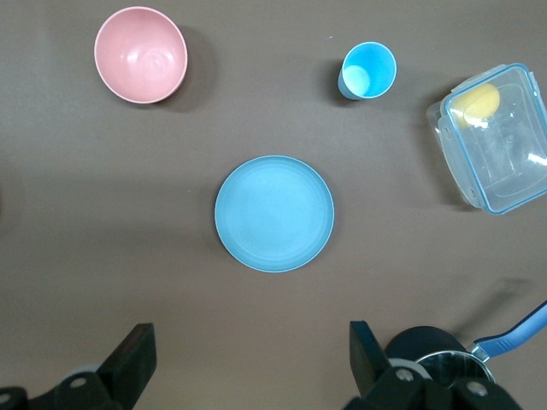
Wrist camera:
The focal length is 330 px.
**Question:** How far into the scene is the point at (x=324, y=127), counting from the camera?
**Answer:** Approximately 0.552 metres

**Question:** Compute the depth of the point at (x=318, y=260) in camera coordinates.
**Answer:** Approximately 0.588 metres

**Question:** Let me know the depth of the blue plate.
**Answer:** Approximately 0.569 metres

